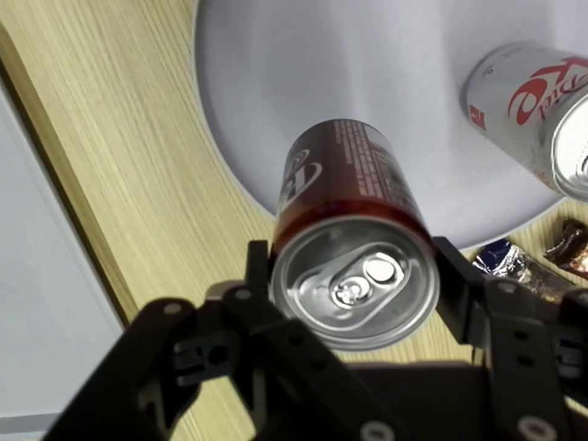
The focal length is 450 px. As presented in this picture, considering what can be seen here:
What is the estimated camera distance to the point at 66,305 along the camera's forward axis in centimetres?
38.7

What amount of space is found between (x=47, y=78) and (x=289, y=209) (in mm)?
237

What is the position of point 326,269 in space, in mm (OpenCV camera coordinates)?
(10, 16, 144)

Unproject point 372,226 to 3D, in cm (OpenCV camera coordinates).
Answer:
(2.4, 0.2, 13.9)

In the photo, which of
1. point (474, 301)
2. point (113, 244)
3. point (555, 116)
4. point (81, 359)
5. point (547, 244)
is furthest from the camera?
point (81, 359)

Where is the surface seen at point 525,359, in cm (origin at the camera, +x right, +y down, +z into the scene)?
(4.5, 2.7, 9.0)

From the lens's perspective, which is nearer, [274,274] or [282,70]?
[274,274]

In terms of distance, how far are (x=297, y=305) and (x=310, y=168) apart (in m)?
0.054

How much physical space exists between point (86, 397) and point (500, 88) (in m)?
0.235

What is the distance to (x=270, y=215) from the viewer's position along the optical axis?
315 millimetres

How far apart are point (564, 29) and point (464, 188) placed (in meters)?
0.107

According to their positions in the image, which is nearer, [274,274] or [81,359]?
[274,274]

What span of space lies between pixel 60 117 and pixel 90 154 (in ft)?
0.104

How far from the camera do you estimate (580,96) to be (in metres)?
0.183

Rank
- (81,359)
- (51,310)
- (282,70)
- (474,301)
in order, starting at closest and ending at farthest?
(474,301), (282,70), (51,310), (81,359)

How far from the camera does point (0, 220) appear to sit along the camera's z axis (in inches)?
13.75

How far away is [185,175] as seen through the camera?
324 mm

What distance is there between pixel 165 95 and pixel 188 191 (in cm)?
7.2

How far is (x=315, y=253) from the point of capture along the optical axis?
143 mm

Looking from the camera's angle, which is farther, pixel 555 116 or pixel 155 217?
pixel 155 217

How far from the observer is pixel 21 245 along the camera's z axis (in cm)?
35.9

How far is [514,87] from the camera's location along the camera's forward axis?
0.223 meters

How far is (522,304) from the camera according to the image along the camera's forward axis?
119mm
